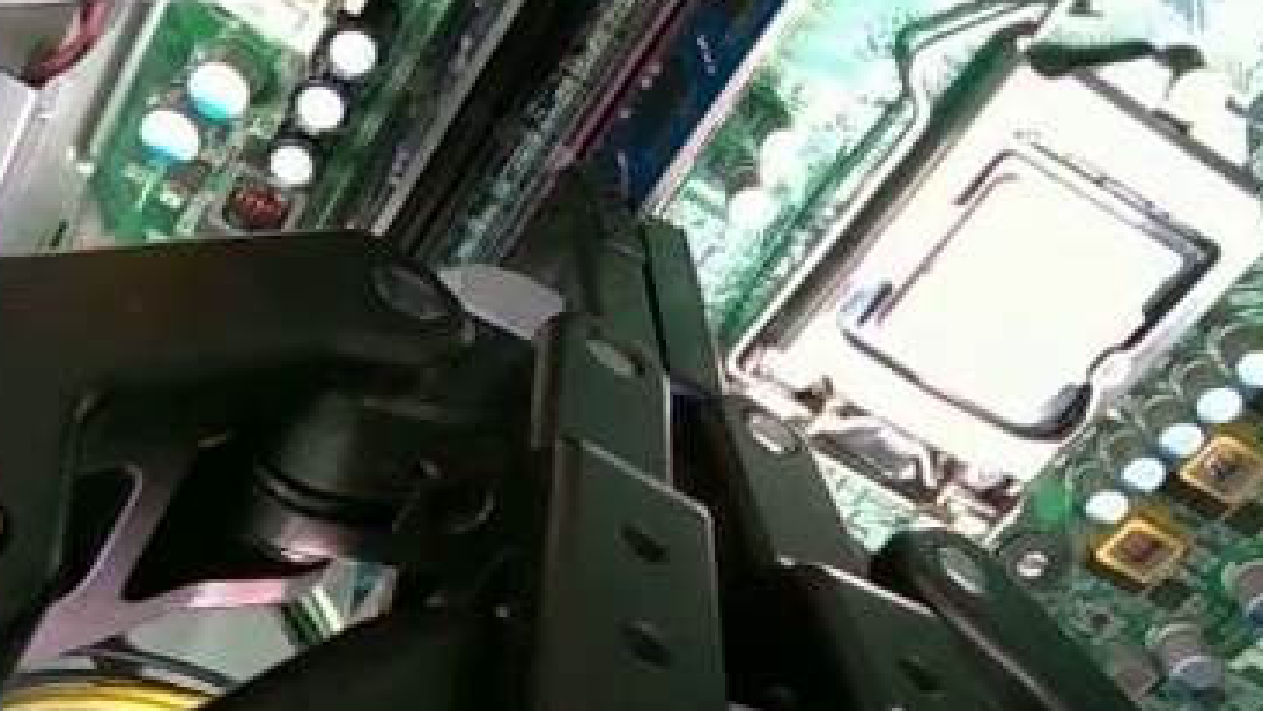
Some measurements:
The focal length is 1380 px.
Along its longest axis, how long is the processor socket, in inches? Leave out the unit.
2.8
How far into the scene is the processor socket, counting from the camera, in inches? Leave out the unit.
7.2
